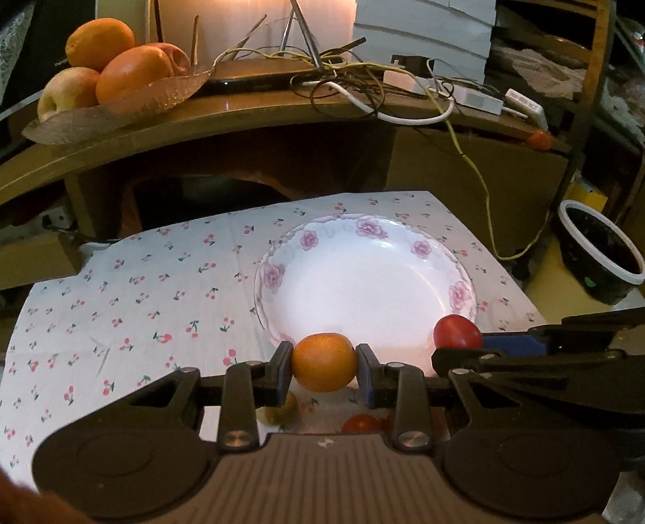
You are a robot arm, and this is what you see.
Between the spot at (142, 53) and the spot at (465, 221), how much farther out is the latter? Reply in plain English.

The spot at (465, 221) is farther by 29.3 centimetres.

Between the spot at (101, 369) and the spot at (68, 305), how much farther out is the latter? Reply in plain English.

The spot at (68, 305) is farther by 3.8 centimetres.

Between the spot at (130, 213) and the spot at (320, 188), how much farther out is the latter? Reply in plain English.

The spot at (320, 188) is farther by 10.2 centimetres.

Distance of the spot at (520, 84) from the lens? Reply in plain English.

I'd estimate 50.7 centimetres.

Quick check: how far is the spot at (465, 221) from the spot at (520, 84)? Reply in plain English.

Looks like 45.3 centimetres.

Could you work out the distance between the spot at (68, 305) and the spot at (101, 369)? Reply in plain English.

Close to 10.5 centimetres.

